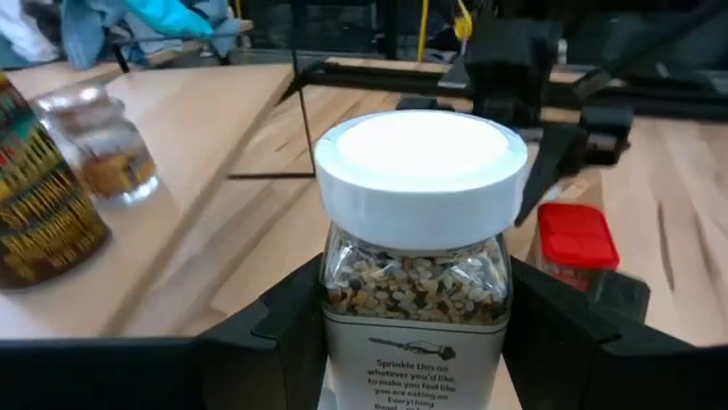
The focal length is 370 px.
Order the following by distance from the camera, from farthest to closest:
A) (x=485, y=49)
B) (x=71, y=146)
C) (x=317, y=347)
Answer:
(x=485, y=49) > (x=71, y=146) > (x=317, y=347)

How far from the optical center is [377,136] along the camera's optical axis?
0.085 m

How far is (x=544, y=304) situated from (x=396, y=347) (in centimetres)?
3.4

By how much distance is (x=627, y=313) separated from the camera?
0.217 m

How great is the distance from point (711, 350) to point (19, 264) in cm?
22.3

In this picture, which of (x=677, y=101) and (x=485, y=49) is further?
(x=677, y=101)

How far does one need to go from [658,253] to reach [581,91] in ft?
1.166

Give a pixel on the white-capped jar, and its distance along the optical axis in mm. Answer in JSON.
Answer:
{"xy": [418, 228], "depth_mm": 70}

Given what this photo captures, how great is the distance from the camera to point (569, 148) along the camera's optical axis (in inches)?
10.64

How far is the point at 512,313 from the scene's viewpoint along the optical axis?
8.6 centimetres

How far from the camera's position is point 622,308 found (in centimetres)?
22.0

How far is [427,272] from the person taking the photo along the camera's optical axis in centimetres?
7.7

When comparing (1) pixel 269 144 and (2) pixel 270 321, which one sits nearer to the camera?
(2) pixel 270 321

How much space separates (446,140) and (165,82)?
411mm

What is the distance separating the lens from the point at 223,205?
49.1 cm

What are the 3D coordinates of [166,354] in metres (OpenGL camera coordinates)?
(-0.020, -0.014, -0.036)

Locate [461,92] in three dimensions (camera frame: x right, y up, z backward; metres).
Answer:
(0.179, 0.224, -0.702)

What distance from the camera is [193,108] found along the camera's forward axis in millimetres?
322
